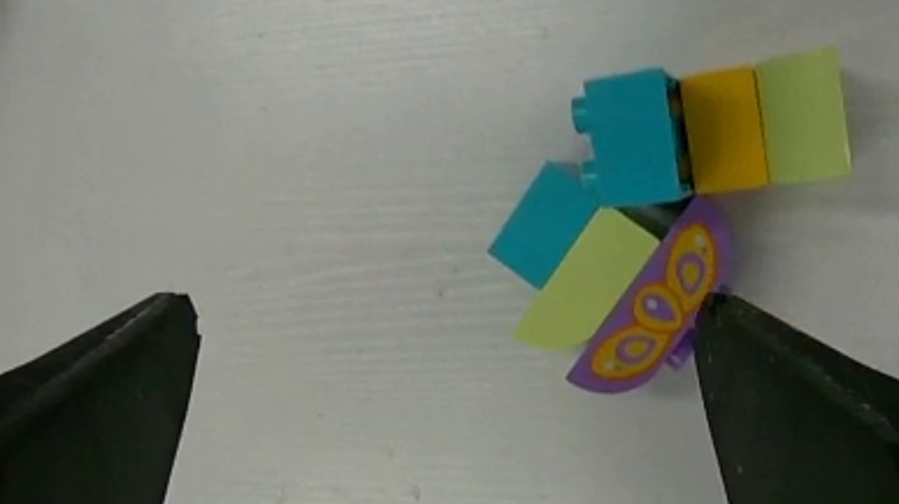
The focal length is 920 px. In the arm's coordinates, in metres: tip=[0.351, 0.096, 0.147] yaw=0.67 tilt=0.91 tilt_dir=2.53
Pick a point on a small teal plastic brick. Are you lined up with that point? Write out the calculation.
Small teal plastic brick: at (554, 212)
Going straight down, the gripper lands at: (583, 261)
Gap right in the picture ≈ -0.009 m
Gap up in the picture ≈ 0.013 m
Picture right, in the arm's axes = (cos(yaw), sin(yaw)) = (cos(0.67), sin(0.67)) = (0.784, 0.621)
Picture up, in the arm's axes = (-sin(yaw), cos(yaw)) = (-0.621, 0.784)
Move = gap right × picture right + gap up × picture up = -0.009 × (0.784, 0.621) + 0.013 × (-0.621, 0.784) = (-0.015, 0.005) m
Target = tip + move = (0.351, 0.096) + (-0.015, 0.005) = (0.336, 0.101) m
Distance to move = √((-0.015)² + 0.005²) = 0.016 m
Lined up (within 0.02 m)? 0.016 < 0.02, so yes
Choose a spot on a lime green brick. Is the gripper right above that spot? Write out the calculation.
Lime green brick: at (802, 98)
Going straight down, the gripper lands at: (583, 261)
Gap right in the picture ≈ 0.056 m
Gap up in the picture ≈ 0.041 m
Picture right, in the arm's axes = (cos(yaw), sin(yaw)) = (cos(0.67), sin(0.67)) = (0.784, 0.621)
Picture up, in the arm's axes = (-sin(yaw), cos(yaw)) = (-0.621, 0.784)
Move = gap right × picture right + gap up × picture up = 0.056 × (0.784, 0.621) + 0.041 × (-0.621, 0.784) = (0.018, 0.067) m
Target = tip + move = (0.351, 0.096) + (0.018, 0.067) = (0.369, 0.163) m
Distance to move = √(0.018² + 0.067²) = 0.069 m
Lined up (within 0.02 m)? 0.069 ≥ 0.02, so no
